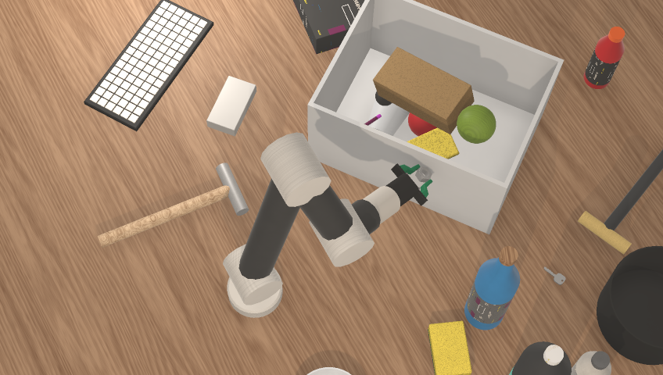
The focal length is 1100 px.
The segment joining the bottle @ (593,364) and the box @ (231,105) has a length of 89 cm.
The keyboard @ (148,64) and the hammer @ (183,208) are 35 cm apart.
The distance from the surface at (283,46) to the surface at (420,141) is 39 cm.
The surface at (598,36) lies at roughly 240 cm from the camera.
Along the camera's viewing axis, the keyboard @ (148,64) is 233 cm out.
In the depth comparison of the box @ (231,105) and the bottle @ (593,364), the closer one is the bottle.
